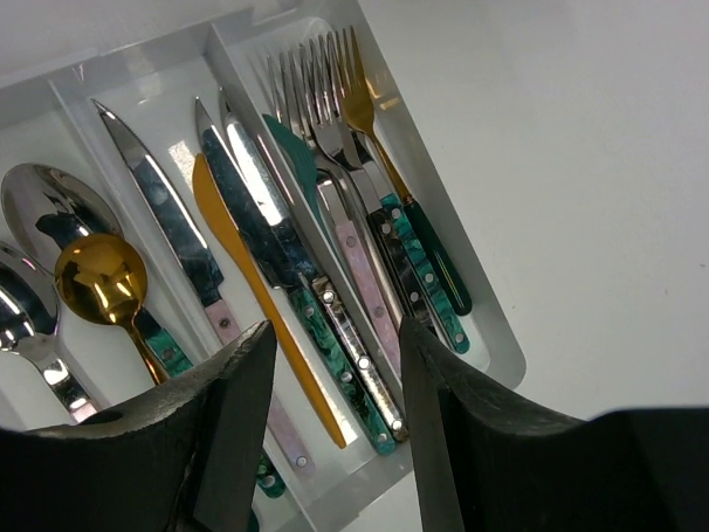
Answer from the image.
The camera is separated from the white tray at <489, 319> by 11.9 inches.
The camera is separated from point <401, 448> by 11.1 inches.
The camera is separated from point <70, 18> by 9.3 inches.
